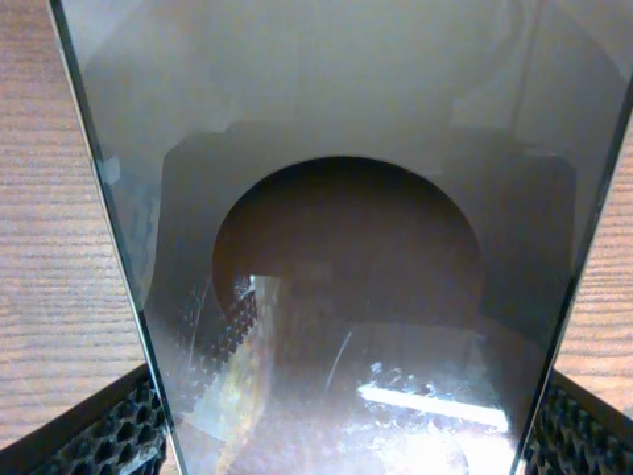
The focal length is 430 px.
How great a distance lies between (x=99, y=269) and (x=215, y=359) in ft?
0.331

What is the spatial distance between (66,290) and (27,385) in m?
0.047

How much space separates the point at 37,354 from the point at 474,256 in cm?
17.5

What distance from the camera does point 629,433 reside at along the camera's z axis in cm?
6.1

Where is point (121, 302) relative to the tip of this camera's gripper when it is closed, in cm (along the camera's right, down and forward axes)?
(-8.0, -0.9, 7.4)

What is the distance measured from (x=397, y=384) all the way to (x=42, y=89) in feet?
0.461

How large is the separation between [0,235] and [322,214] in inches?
5.49

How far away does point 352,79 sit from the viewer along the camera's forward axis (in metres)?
0.062

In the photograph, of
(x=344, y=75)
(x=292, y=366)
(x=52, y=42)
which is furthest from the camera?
(x=52, y=42)

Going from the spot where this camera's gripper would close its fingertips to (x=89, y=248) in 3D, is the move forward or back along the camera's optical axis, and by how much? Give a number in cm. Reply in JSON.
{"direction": "forward", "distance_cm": 6.6}

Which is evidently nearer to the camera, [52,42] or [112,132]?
[112,132]

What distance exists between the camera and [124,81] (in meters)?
0.064

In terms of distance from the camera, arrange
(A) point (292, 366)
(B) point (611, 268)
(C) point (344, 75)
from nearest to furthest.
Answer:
(C) point (344, 75)
(A) point (292, 366)
(B) point (611, 268)

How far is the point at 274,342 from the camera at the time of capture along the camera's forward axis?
0.082 m

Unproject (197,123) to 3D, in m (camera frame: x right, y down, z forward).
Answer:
(-0.018, -0.017, 0.065)

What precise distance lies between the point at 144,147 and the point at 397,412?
69 millimetres

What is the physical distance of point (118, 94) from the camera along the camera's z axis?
0.065 m

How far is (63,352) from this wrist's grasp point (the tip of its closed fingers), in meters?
0.132

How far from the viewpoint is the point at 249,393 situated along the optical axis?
0.088m

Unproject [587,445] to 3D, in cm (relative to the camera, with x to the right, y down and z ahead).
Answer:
(4.6, 3.5, 6.9)

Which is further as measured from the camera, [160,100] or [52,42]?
[52,42]

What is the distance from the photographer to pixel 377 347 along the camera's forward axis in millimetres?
82

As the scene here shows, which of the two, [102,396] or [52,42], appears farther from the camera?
[52,42]

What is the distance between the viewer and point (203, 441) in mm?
93

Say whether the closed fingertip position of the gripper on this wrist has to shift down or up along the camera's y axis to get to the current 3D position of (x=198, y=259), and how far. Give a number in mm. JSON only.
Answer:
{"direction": "up", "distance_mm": 30}

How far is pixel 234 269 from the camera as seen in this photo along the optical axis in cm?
7.6

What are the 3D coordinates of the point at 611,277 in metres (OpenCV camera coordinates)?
(0.131, 0.018, 0.180)
